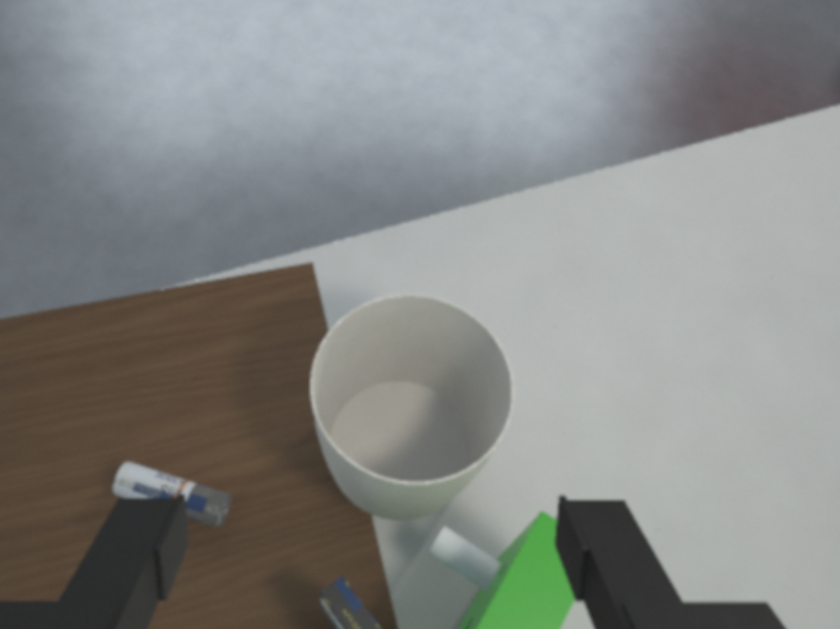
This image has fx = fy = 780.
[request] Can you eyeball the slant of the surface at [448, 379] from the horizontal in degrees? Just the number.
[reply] 84
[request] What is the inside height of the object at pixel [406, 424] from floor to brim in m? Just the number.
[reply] 0.108
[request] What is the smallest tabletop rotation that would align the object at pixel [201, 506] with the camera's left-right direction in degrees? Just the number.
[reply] 16
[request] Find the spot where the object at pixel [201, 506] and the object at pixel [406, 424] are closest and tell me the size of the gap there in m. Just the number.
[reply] 0.063
